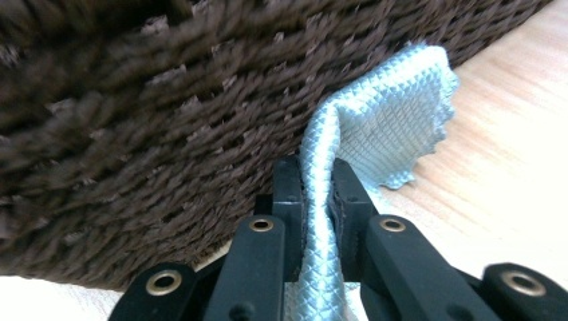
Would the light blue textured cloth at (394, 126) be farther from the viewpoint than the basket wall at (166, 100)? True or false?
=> True.
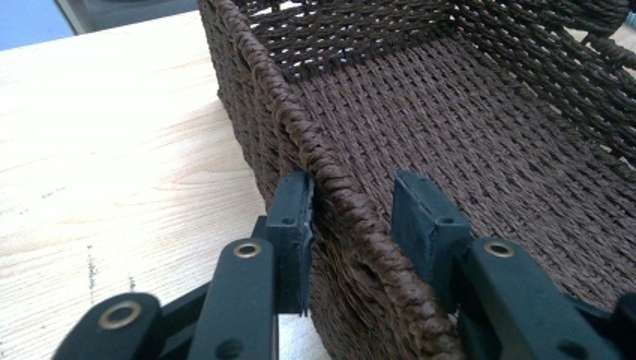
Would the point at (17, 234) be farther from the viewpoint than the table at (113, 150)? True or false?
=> False.
